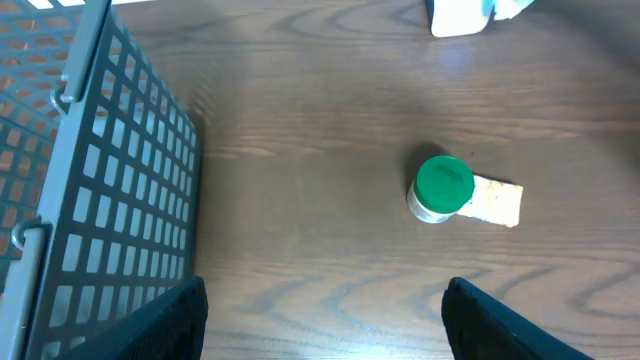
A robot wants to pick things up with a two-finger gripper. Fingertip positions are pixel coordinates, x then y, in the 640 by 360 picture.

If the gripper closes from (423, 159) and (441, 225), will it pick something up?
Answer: Yes

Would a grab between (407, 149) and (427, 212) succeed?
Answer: No

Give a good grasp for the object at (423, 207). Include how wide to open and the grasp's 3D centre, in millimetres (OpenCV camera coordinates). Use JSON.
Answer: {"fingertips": [[412, 166], [468, 213]], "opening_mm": 86, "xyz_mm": [143, 11, 395]}

